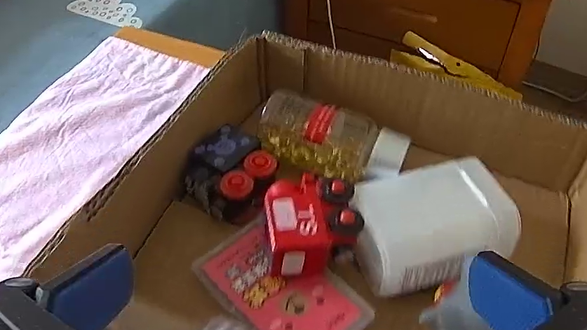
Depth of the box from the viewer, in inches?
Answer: 12.7 inches.
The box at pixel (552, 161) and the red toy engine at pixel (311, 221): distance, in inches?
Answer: 7.0 inches.
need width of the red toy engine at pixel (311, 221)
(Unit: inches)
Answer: 1.9 inches.
